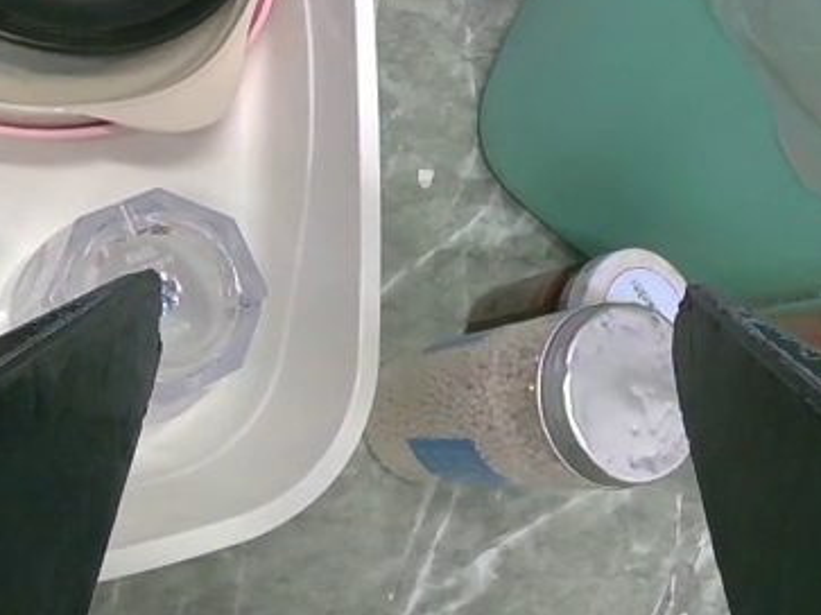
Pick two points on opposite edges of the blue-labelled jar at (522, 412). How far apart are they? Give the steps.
Physical span: about 5.5 cm
Edge pixels: (511, 324), (532, 487)
Span in pixels = sqrt((532 - 511)^2 + (487 - 324)^2) = 164 px
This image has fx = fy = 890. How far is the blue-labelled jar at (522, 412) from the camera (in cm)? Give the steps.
Distance from the camera = focal length * physical span / span in pixels = 890 * 5.5 / 164 = 29.8 cm
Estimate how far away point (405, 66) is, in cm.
44.7
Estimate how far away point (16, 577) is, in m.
0.101
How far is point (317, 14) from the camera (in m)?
0.372
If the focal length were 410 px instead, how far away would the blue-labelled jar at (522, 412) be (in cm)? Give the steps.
Distance from the camera = focal length * physical span / span in pixels = 410 * 5.5 / 164 = 13.8 cm
